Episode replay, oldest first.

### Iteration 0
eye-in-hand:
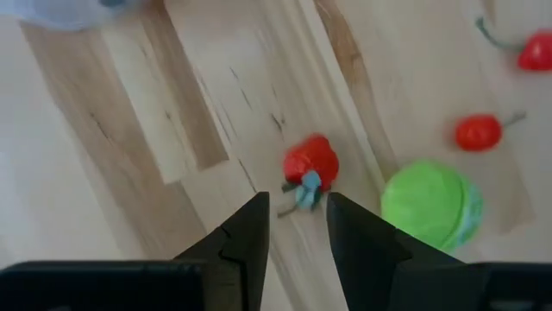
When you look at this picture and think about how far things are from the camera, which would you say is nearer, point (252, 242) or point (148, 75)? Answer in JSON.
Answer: {"answer": "point (252, 242)"}
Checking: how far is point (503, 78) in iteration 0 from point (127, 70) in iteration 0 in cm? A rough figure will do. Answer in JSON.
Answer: {"answer_cm": 24}
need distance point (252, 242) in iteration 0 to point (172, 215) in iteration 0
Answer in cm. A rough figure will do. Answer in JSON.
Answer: {"answer_cm": 13}

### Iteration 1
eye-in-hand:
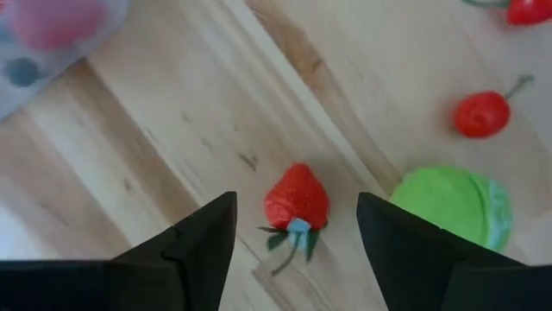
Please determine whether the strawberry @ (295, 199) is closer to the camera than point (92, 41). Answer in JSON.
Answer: {"answer": true}
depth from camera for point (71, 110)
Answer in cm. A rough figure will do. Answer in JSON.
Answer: {"answer_cm": 15}
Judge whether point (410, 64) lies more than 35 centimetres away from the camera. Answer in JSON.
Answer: {"answer": false}
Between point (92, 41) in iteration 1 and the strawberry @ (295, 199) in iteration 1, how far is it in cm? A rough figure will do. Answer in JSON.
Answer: {"answer_cm": 14}
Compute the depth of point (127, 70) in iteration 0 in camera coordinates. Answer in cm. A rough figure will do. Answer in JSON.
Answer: {"answer_cm": 17}
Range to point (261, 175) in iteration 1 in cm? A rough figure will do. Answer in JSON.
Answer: {"answer_cm": 16}
